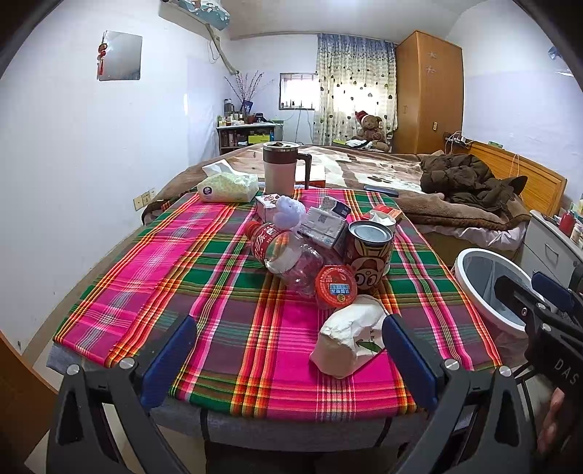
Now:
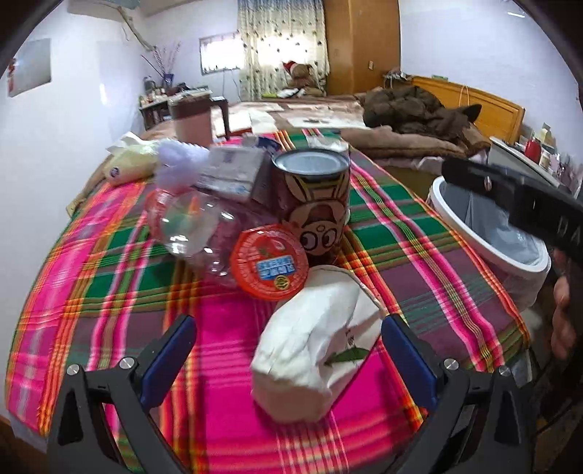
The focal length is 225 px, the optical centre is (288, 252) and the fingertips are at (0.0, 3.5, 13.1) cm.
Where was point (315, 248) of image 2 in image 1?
[362, 284]
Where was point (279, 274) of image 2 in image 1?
[340, 293]
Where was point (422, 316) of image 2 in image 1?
[420, 340]
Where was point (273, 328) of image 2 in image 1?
[333, 318]
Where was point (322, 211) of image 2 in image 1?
[371, 263]
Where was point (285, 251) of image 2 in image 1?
[346, 281]
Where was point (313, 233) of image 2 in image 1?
[363, 275]
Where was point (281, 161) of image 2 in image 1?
[353, 228]
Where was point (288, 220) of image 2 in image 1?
[350, 264]
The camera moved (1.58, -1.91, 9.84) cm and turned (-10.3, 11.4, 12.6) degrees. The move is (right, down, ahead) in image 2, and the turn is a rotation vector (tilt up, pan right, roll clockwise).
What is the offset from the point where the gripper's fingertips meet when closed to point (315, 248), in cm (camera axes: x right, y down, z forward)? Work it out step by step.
Same point in image 1: (362, 284)
Lens distortion: small
Corrected for the turn = (362, 284) rotated by (10.3, -11.4, -12.6) degrees = (315, 232)
Disparity in y = 232 − 248 = -16 px
Pixels from centre = 232 − 252 = -20 px
Depth = (focal length × move down − pixels from centre × move ahead) ÷ disparity = (225 × (-1.91) − (-20) × 9.84) ÷ (-16) = (-429.75 − (-196.8)) ÷ (-16) = -232.95 ÷ (-16) = 14.6 cm
Right of the camera = (x − centre x) × depth ÷ focal length = (315 − 288) × 14.6 ÷ 225 = 1.8 cm
Down from the camera = (y − centre y) × depth ÷ focal length = (248 − 252) × 14.6 ÷ 225 = -0.3 cm
Offset = (right, down, depth) − fingertips = (1.8, -0.3, 14.6) − (0.0, 3.5, 13.1) = (1.8, -3.8, 1.5) cm
Between the fingers? no
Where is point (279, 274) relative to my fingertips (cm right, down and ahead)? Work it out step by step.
Same point in image 1: (340, 293)
Lens distortion: small
Corrected for the turn = (340, 293) rotated by (10.3, -11.4, -12.6) degrees = (297, 245)
Disparity in y = 245 − 274 = -29 px
Pixels from centre = 245 − 252 = -7 px
Depth = (focal length × move down − pixels from centre × move ahead) ÷ disparity = (225 × (-1.91) − (-7) × 9.84) ÷ (-29) = (-429.75 − (-68.88)) ÷ (-29) = -360.87 ÷ (-29) = 12.4 cm
Right of the camera = (x − centre x) × depth ÷ focal length = (279 − 288) × 12.4 ÷ 225 = -0.5 cm
Down from the camera = (y − centre y) × depth ÷ focal length = (274 − 252) × 12.4 ÷ 225 = 1.2 cm
Offset = (right, down, depth) − fingertips = (-0.5, 1.2, 12.4) − (0.0, 3.5, 13.1) = (-0.5, -2.3, -0.7) cm
Between the fingers? no
